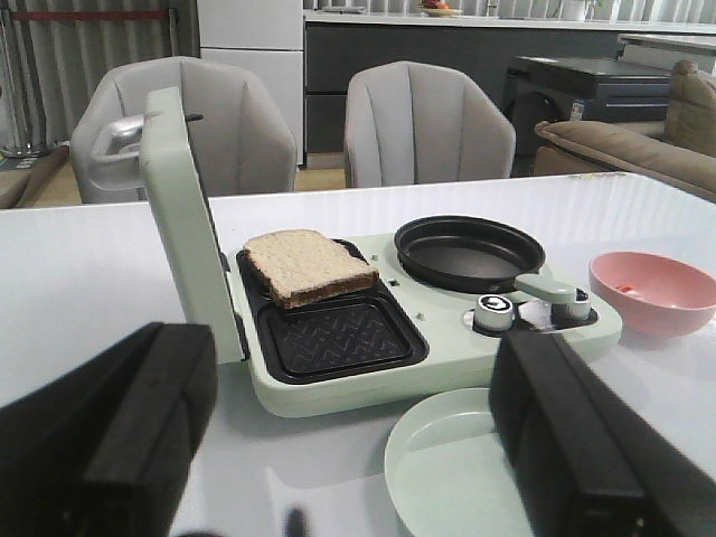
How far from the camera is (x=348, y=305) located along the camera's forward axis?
523 mm

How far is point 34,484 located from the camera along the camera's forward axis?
0.210 ft

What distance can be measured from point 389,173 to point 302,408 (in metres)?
1.09

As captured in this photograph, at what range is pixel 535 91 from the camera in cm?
227.1

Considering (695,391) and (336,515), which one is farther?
(695,391)

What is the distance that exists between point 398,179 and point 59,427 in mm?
1427

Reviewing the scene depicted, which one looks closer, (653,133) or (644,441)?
(644,441)

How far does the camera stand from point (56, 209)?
0.85 metres

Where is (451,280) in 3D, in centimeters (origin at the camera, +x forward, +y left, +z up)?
(54.5, -9.2, -3.6)

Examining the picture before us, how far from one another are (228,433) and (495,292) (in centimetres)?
28.2

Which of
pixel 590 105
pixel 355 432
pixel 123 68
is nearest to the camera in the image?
pixel 355 432

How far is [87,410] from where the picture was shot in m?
0.08

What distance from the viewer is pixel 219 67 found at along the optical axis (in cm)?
132.0

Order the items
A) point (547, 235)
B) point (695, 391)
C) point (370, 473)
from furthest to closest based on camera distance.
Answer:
point (547, 235) → point (695, 391) → point (370, 473)

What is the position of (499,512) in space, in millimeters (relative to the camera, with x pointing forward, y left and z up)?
(383, -97, -186)

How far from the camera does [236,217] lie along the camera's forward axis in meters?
0.85

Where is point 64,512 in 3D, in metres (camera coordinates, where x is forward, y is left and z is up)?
(0.070, 0.037, -0.034)

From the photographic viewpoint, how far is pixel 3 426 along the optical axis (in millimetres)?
72

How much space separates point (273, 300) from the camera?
51.4 cm

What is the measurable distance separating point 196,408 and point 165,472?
1.6 centimetres

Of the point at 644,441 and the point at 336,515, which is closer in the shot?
the point at 644,441

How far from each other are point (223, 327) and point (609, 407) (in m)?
0.31

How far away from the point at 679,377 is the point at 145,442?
1.915 ft
